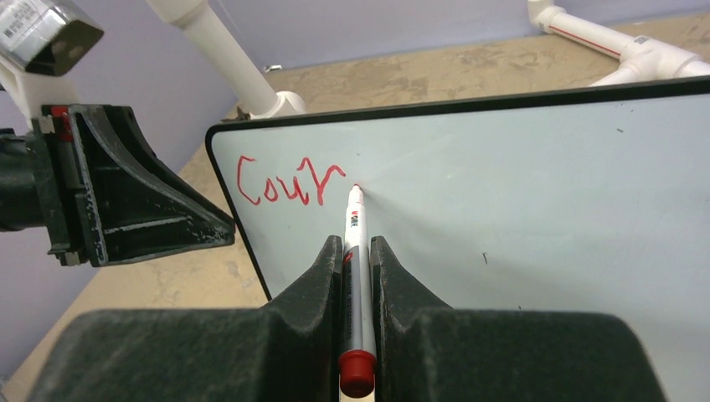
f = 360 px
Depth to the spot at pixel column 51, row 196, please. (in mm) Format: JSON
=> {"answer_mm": 207}
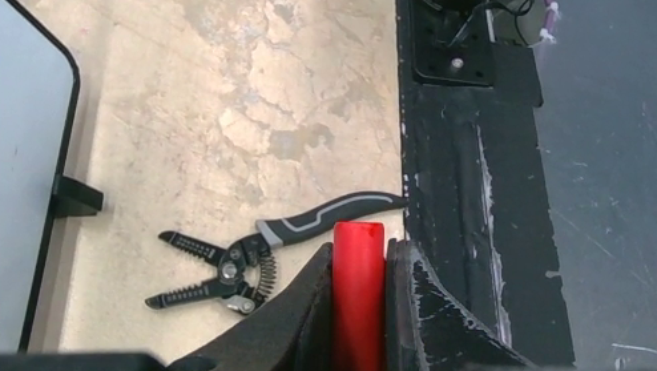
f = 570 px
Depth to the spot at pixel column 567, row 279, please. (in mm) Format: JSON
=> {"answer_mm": 388}
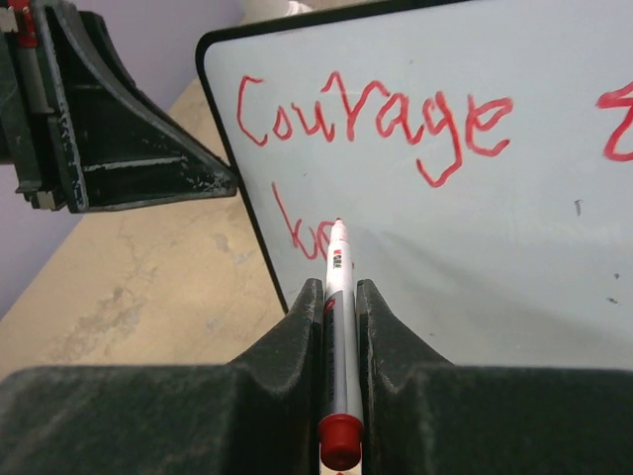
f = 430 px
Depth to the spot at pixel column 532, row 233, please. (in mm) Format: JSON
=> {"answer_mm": 180}
